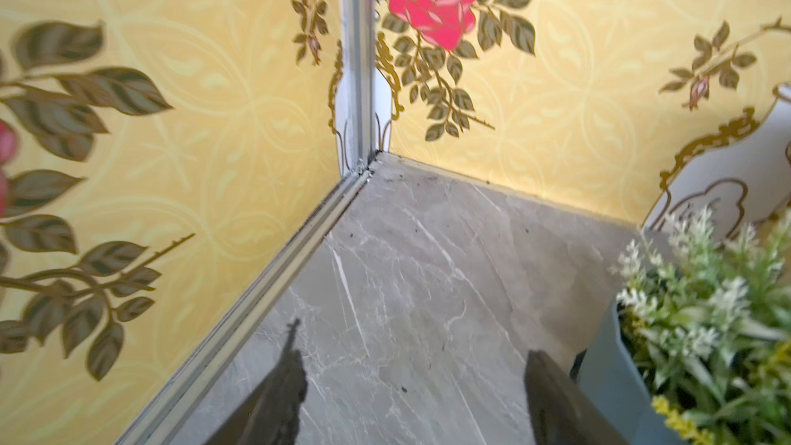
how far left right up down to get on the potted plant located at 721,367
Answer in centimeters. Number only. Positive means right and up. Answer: [15.1, -5.4]
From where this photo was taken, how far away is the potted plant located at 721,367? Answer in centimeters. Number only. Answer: 15.3
